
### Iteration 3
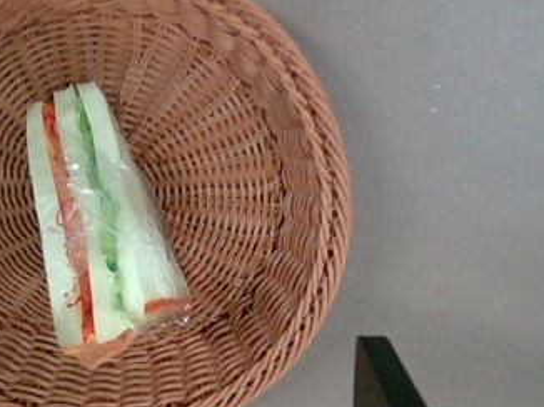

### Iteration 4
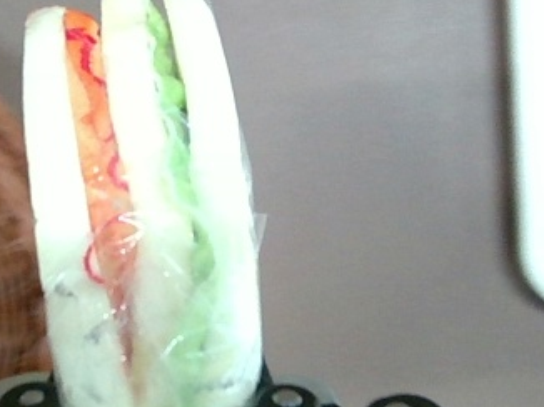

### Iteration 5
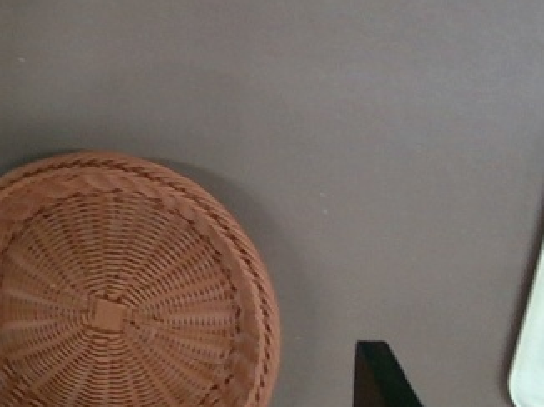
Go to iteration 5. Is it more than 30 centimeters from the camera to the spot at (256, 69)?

Yes.

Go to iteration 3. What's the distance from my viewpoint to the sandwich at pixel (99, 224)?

About 31.7 centimeters.

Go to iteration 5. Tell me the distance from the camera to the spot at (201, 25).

About 52.9 centimeters.

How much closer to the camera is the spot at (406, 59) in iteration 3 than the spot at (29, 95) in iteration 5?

16.2 centimeters.

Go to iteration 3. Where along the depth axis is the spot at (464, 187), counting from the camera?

About 40.3 centimeters.

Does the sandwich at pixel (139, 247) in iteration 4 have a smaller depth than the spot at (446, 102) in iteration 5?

Yes.

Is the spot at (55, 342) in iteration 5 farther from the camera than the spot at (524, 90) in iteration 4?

Yes.

